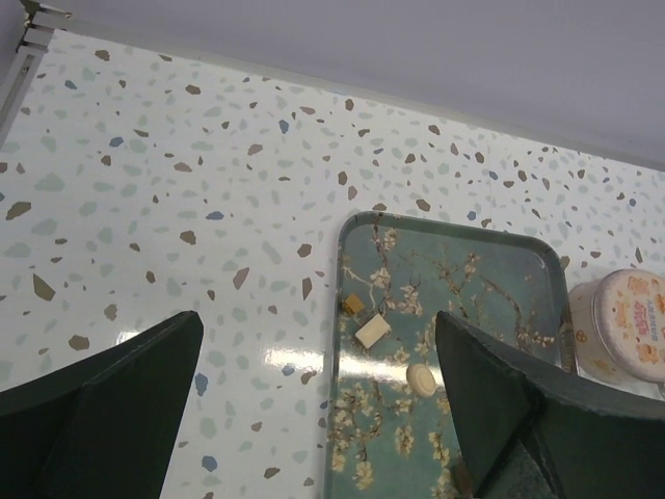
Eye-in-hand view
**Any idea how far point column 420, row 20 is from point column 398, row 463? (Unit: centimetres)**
It's about 50.4 cm.

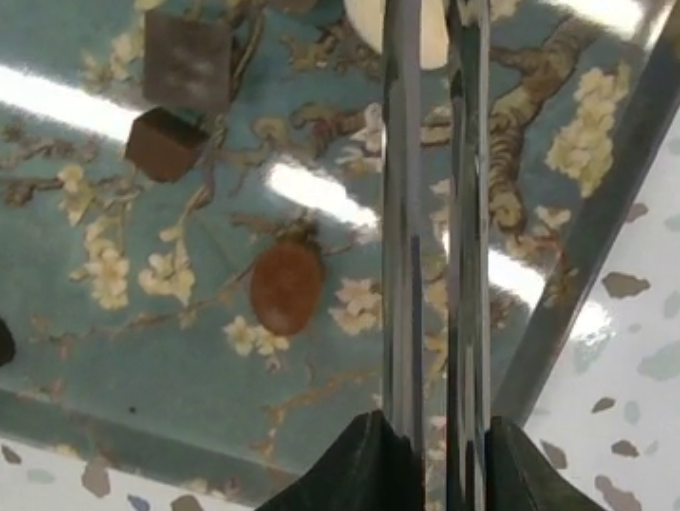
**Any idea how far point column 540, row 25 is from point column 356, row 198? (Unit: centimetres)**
It's about 8.7 cm.

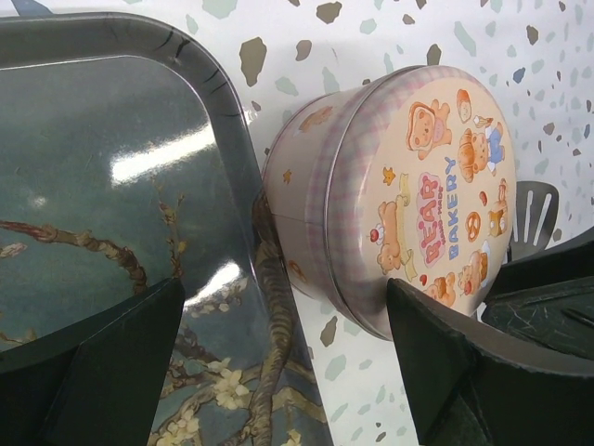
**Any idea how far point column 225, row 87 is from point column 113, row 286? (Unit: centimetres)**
It's about 10.3 cm.

